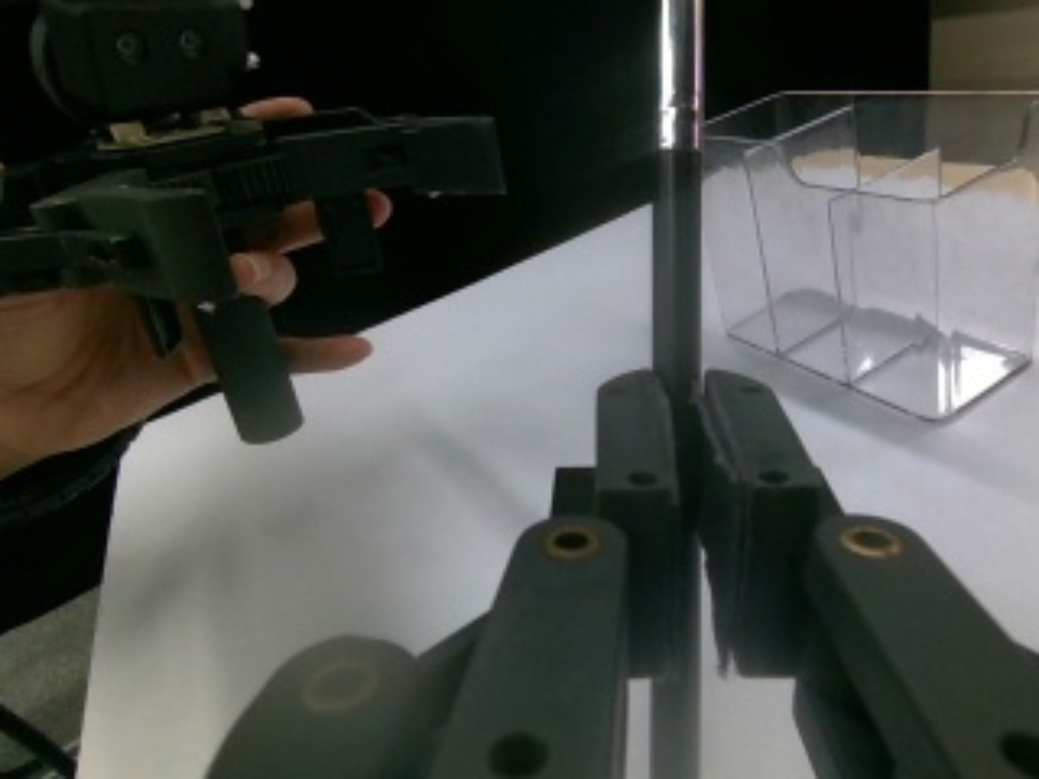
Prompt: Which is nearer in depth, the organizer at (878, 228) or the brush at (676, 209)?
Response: The brush

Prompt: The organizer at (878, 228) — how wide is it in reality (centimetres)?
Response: 12.4 centimetres

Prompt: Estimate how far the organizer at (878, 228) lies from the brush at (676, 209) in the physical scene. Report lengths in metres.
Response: 0.164 metres

